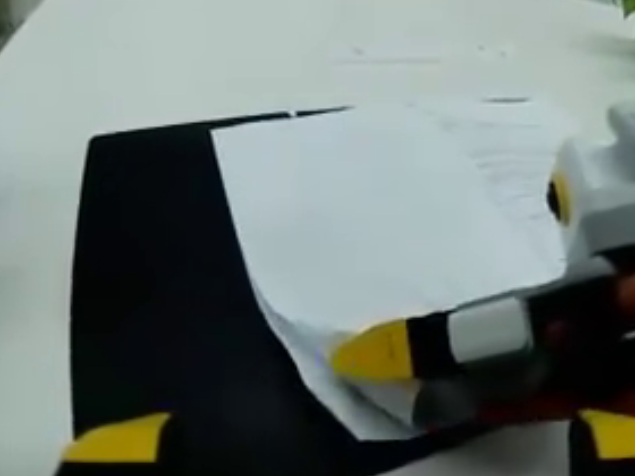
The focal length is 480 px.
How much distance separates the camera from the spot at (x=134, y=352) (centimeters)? 23.8
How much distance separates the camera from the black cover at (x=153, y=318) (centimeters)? 25.6
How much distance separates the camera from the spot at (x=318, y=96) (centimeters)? 46.4
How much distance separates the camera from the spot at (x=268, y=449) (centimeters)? 20.7
